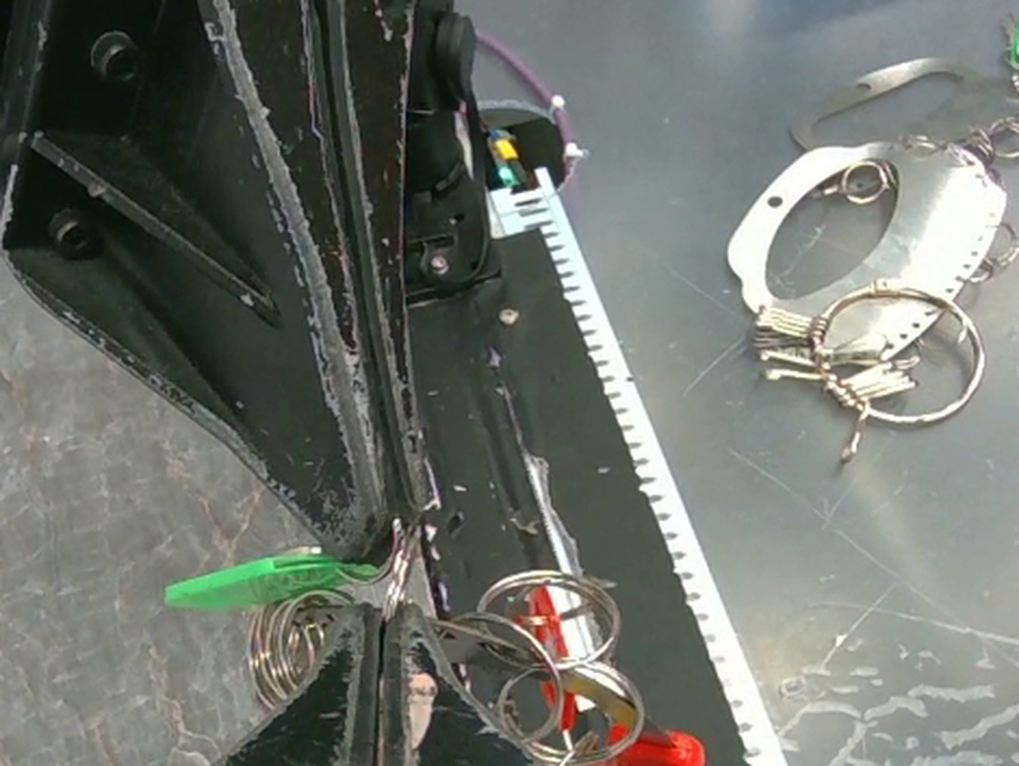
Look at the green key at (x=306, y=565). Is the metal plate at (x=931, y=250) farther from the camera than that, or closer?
Farther
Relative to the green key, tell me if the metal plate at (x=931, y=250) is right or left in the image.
Right
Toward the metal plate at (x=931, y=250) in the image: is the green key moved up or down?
Up
